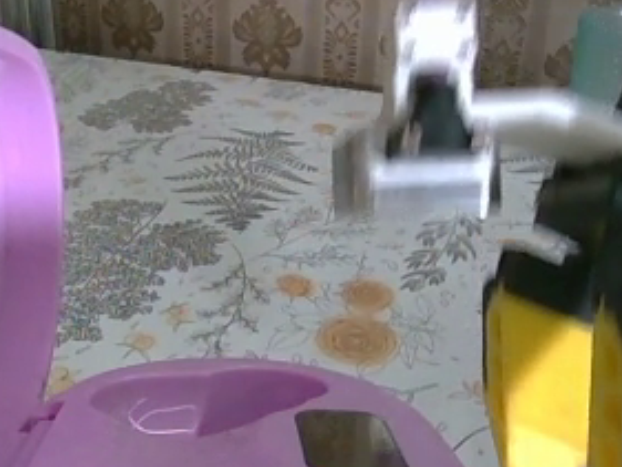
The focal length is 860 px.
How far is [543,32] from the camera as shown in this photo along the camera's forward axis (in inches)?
28.76

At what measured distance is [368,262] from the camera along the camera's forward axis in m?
0.494

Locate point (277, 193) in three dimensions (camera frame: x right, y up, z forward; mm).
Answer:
(-23, 26, 565)

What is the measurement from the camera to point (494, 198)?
0.759 ft

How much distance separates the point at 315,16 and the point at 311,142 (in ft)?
0.631

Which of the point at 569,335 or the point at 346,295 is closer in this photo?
the point at 569,335

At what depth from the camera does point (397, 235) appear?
0.522 meters

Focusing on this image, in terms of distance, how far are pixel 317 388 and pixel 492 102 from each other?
0.147 m

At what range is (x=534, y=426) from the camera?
276mm

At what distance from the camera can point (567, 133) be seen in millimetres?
227

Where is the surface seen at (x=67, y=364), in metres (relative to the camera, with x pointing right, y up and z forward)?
(-0.115, -0.062, 0.399)

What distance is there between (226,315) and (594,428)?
25.3 centimetres

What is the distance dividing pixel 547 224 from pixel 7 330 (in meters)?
0.195

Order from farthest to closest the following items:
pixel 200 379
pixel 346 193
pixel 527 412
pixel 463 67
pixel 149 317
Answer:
1. pixel 149 317
2. pixel 527 412
3. pixel 346 193
4. pixel 463 67
5. pixel 200 379

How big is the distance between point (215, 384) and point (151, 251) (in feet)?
1.331

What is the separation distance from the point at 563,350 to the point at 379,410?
0.207m

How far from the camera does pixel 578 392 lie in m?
0.277

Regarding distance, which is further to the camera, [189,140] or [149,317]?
[189,140]

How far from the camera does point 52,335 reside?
0.096 m

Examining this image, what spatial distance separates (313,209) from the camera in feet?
1.800

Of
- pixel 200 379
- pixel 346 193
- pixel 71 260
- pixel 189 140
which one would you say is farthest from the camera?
pixel 189 140

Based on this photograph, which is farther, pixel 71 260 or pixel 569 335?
pixel 71 260

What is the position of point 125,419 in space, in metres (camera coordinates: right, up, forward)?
(-0.019, -0.019, 0.089)
